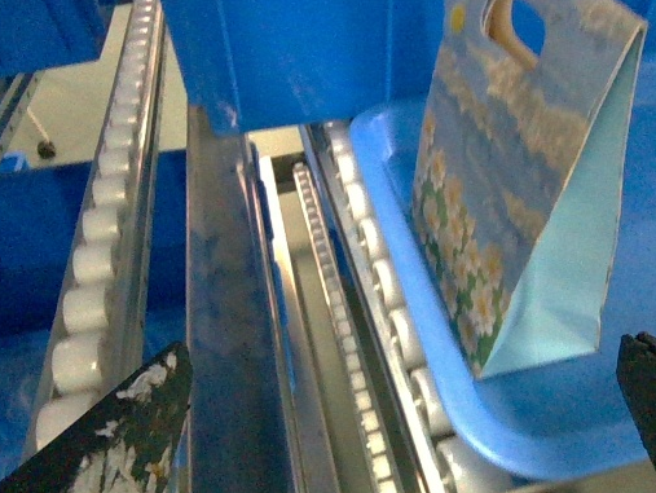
Prompt: Give a pixel on a flower gift bag, and its distance along the optical axis in centimeters. Answer "skip" if you can't see it.
Response: (509, 175), 19 centimetres

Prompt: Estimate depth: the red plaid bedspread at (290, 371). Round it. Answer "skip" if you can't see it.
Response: skip

Prompt: The point at (524, 300) vs the point at (179, 13), which is nearer the lens?
Response: the point at (524, 300)

Prompt: The point at (315, 101) further away than the point at (494, 186)?
Response: yes

Prompt: Do you see a shallow blue tray anywhere?
Response: yes

